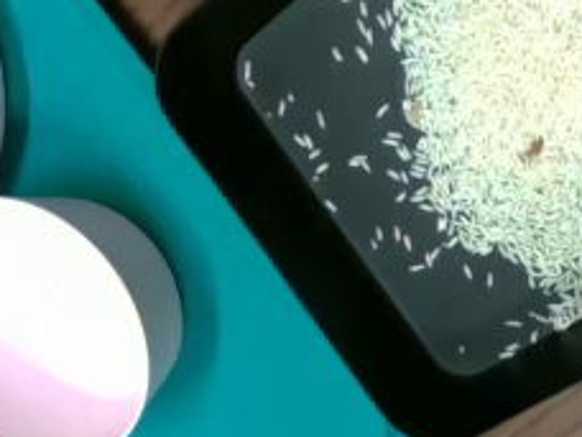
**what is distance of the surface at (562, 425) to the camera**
About 332 mm.

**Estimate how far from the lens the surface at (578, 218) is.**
About 302 mm.

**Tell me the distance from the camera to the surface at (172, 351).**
About 380 mm.

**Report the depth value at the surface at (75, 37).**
About 382 mm.

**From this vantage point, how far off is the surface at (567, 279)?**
About 311 mm.

